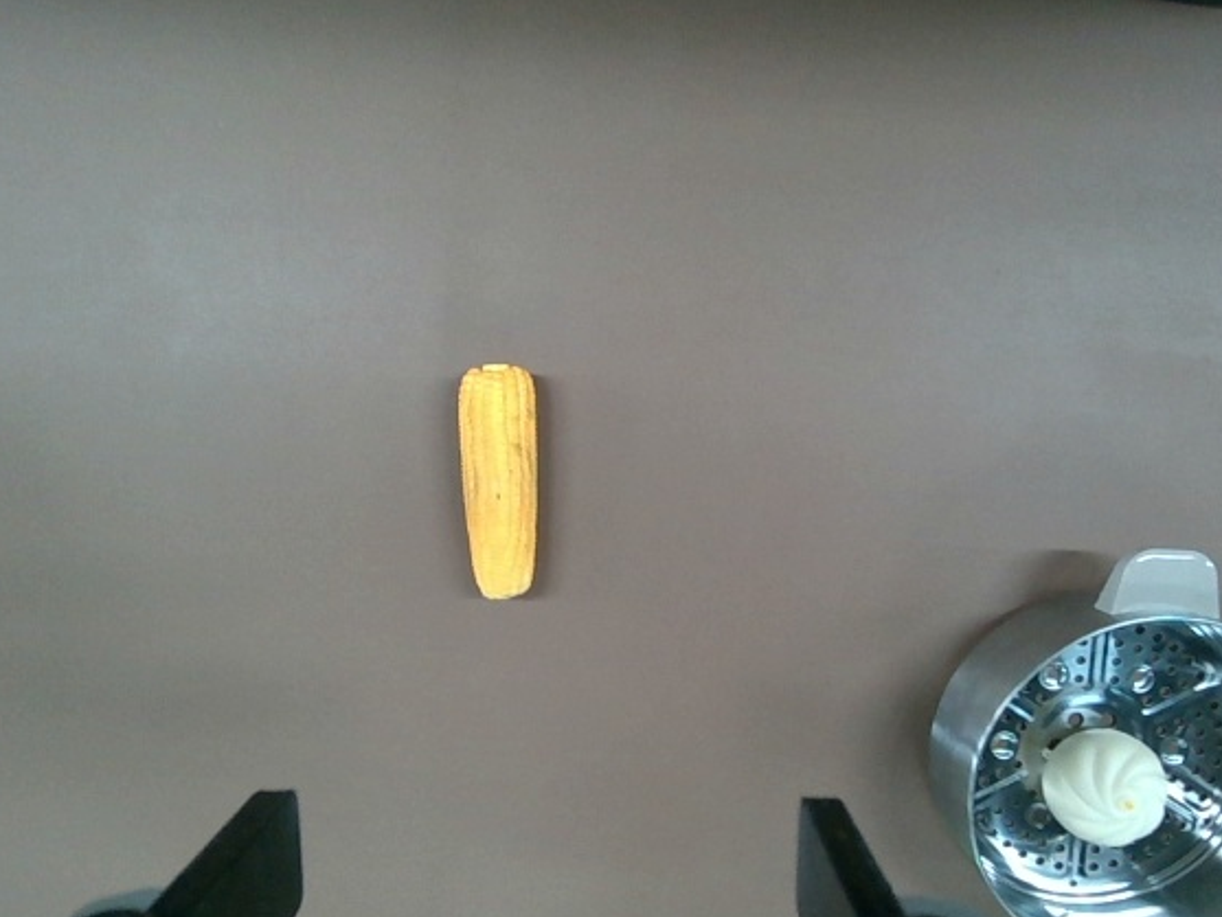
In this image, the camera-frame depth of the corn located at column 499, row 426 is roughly 54.7 cm.
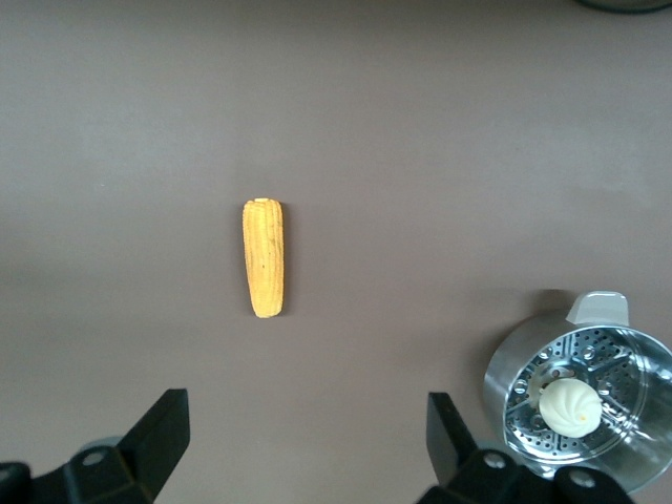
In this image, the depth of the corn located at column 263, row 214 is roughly 50.8 cm.
